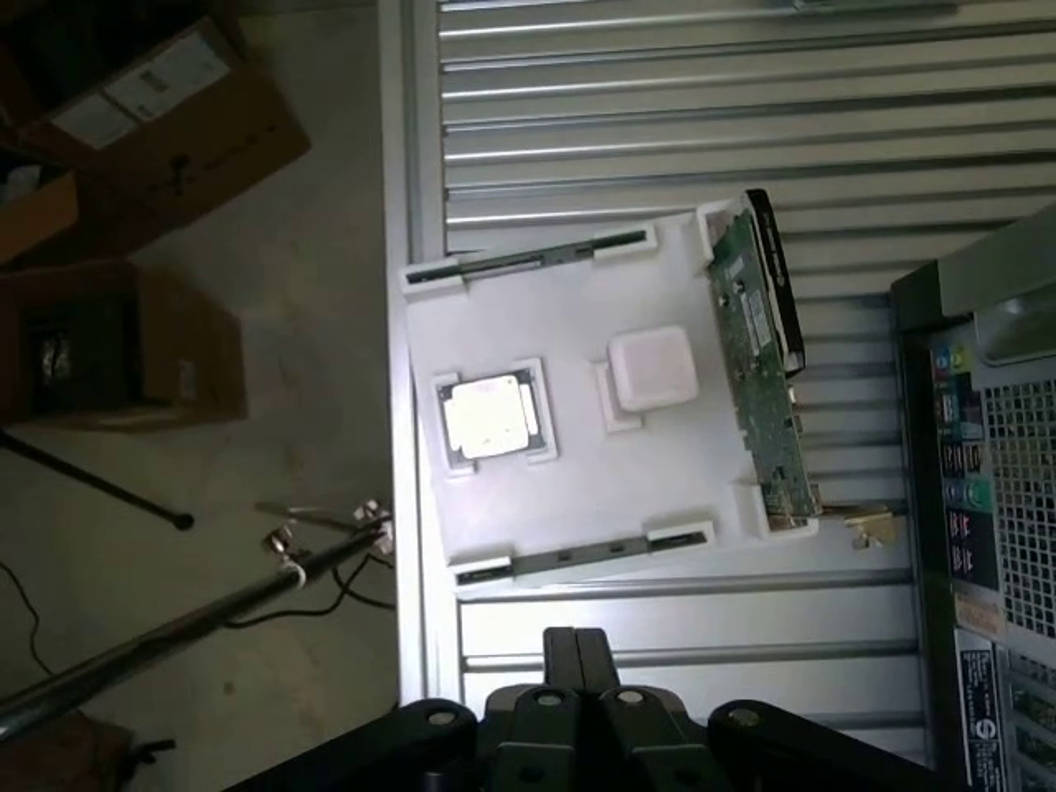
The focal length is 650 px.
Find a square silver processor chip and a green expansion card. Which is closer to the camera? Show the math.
Square silver processor chip: at (489, 413), depth: about 36.3 cm
Green expansion card: at (761, 334), depth: about 30.7 cm
Compare the depths: 30.7 < 36.3
Closer to the camera: green expansion card
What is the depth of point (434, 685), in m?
0.38
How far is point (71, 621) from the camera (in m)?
1.26
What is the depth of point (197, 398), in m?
1.08
